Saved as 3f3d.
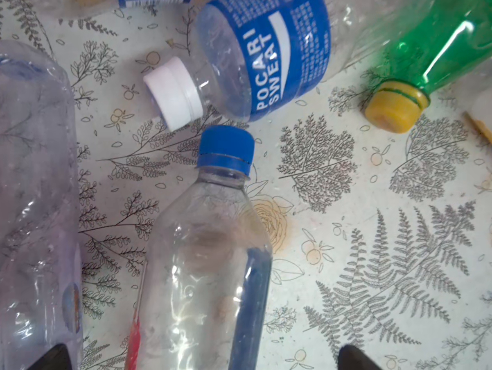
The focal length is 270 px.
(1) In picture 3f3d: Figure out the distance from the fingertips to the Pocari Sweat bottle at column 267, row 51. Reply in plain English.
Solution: That's about 12.2 centimetres.
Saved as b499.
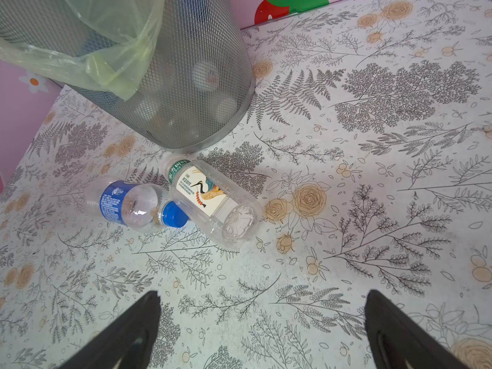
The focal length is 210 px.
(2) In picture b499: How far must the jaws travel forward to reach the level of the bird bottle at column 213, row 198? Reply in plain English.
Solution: 12.1 centimetres ahead.
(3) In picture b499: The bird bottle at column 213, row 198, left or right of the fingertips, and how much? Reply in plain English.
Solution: Something like 4.7 centimetres to the left.
